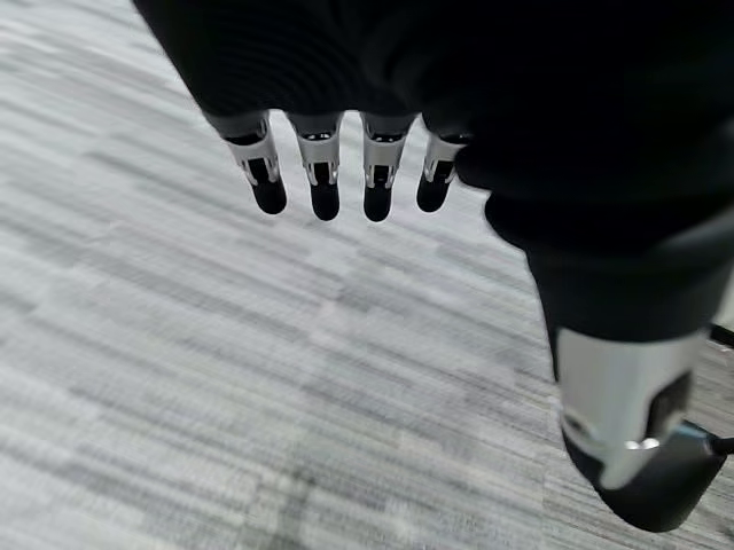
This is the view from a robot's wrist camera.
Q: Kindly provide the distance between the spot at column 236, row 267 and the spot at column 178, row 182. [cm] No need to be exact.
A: 25 cm
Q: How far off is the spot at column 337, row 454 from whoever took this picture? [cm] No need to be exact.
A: 59 cm
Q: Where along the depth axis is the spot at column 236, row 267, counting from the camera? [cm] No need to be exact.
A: 72 cm
